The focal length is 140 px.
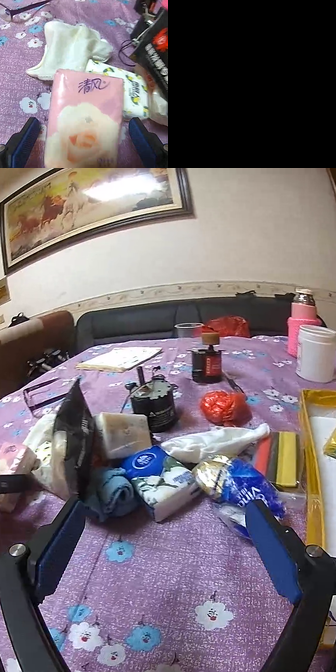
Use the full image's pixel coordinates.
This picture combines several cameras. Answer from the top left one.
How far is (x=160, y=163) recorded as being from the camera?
6.2cm

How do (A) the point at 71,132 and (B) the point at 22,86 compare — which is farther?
(B) the point at 22,86

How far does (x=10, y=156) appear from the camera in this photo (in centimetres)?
6.5

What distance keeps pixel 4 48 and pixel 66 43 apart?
0.289ft

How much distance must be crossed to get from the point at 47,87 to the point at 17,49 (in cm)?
7.2

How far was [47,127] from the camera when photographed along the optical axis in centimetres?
9.4

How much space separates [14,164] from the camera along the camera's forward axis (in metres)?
0.062

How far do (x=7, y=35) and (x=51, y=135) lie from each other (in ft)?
0.540

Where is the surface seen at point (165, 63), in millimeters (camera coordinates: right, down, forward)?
(80, -20, 121)

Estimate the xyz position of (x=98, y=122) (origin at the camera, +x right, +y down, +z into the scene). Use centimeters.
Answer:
(1.0, 2.7, 9.5)

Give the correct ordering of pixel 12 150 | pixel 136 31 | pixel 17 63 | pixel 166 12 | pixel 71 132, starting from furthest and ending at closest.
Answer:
1. pixel 136 31
2. pixel 17 63
3. pixel 166 12
4. pixel 71 132
5. pixel 12 150

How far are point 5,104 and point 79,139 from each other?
0.083 metres

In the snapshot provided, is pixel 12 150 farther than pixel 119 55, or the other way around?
pixel 119 55

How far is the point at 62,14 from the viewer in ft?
0.781

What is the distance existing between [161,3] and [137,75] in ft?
1.941

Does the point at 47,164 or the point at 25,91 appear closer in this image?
the point at 47,164

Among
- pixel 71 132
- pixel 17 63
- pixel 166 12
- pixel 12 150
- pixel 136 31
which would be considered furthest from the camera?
pixel 136 31

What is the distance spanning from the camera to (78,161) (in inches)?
3.43

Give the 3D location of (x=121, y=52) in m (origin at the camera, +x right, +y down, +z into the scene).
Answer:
(0.060, -0.050, 0.212)

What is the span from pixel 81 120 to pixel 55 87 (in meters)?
0.030

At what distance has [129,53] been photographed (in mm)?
215

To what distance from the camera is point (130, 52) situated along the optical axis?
21.8 cm

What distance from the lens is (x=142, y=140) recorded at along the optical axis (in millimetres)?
85
